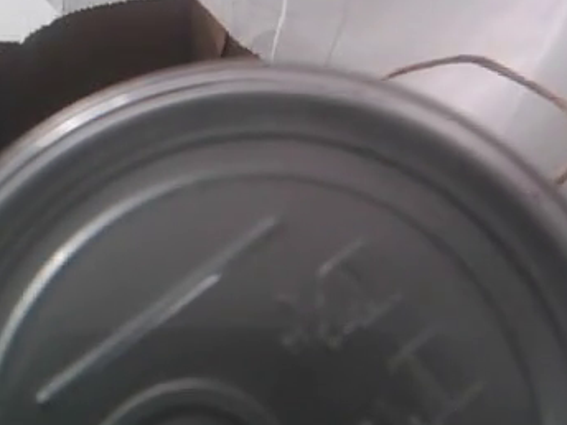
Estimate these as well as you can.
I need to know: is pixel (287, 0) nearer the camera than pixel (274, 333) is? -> no
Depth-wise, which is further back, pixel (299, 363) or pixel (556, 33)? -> pixel (556, 33)
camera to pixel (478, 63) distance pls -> about 0.516 m
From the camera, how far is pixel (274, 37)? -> about 0.652 m
